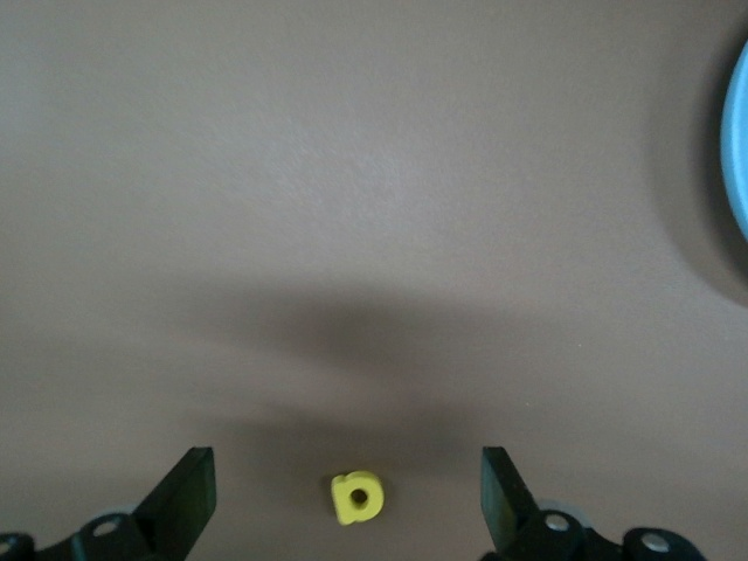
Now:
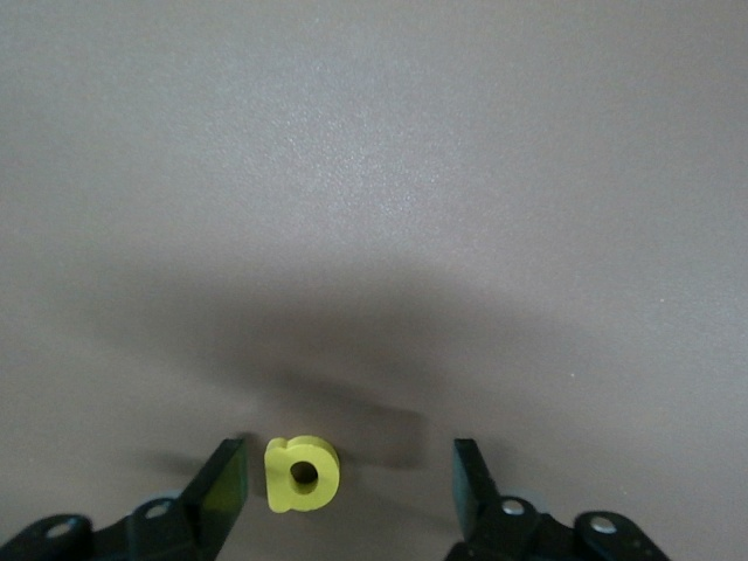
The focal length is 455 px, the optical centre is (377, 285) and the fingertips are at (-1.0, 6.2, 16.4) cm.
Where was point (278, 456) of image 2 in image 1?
[341, 487]
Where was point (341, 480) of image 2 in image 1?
[386, 495]
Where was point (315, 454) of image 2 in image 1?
[365, 483]
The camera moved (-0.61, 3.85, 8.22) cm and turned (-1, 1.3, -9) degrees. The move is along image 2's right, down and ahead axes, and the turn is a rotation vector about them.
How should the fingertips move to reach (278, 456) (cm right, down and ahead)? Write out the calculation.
In image 1: (341, 487)
Lens distortion: small
Without the rotation = (341, 487) rotated by (1, -1.3, 9) degrees = (301, 469)
Parallax in x = 301 - 278 = 23 px
Pixels from centre = 301 - 377 = -76 px
Depth = (focal length · move right - pixels from centre · move ahead) / parallax = (455 · (-0.61) - (-76) · 8.22) / 23 = (-277.55 - (-624.72)) / 23 = 347.17 / 23 = 15.1 cm
Right of the camera = (x - centre x) · depth / focal length = (278 - 377) · 15.1 / 455 = -3.3 cm
Down from the camera = (y - centre y) · depth / focal length = (456 - 285) · 15.1 / 455 = 5.7 cm
Offset = (right, down, depth) - fingertips = (-3.3, 5.7, 15.1) - (-1.0, 6.2, 16.4) = (-2.3, -0.5, -1.3) cm
Is that point where the fingertips would close? maybe
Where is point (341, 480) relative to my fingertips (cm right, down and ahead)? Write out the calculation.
In image 1: (386, 495)
Lens distortion: small
Without the rotation = (386, 495) rotated by (1, -1.3, 9) degrees = (344, 484)
Parallax in y = 484 - 480 = 4 px, too small to triangulate
Depth ≈ 16.6 cm
Right of the camera = (x - centre x) · depth / focal length = (341 - 377) · 16.6 / 455 = -1.3 cm
Down from the camera = (y - centre y) · depth / focal length = (480 - 285) · 16.6 / 455 = 7.1 cm
Offset = (right, down, depth) - fingertips = (-1.3, 7.1, 16.6) - (-1.0, 6.2, 16.4) = (-0.3, 0.9, 0.2) cm
Is that point where the fingertips would close? yes
